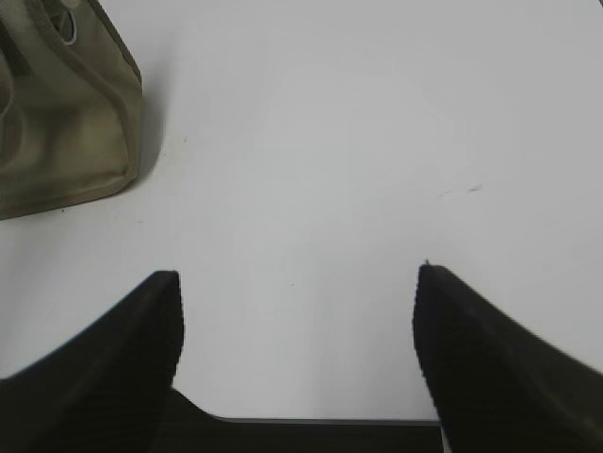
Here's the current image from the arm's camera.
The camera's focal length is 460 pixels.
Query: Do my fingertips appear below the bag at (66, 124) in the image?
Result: yes
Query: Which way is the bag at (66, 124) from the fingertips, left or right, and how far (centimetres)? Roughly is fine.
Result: left 20 cm
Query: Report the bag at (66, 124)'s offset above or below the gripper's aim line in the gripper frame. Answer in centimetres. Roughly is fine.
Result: down 3 cm
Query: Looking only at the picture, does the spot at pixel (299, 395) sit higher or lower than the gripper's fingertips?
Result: lower
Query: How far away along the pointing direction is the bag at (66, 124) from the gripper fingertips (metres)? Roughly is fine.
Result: 0.32 m
